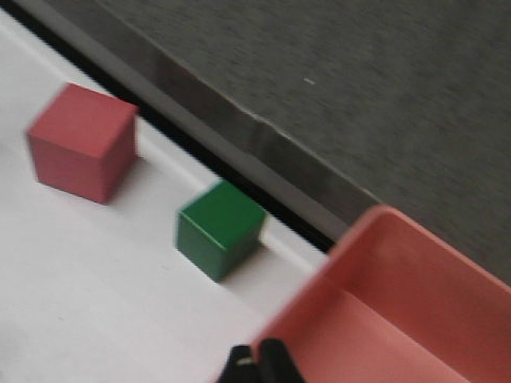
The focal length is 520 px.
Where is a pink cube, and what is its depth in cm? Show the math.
Location: (81, 139)
Endpoints: (32, 125), (134, 159)
Size in pixels = sqrt((134 - 32)**2 + (159 - 125)**2) = 108 px
Real size ~ 8.3 cm
Distance from the camera = focal length * real size / size in pixels = 520 * 8.3 / 108 = 40.0 cm
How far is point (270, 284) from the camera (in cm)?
41.0
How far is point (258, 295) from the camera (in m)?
0.404
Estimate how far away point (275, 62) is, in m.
0.409
